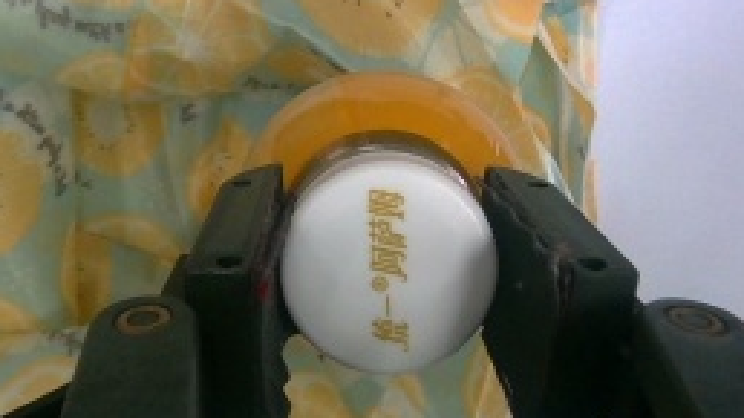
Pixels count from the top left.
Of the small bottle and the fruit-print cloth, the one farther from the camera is the fruit-print cloth.
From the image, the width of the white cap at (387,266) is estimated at 3 centimeters.
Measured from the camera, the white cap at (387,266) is 9 centimeters away.
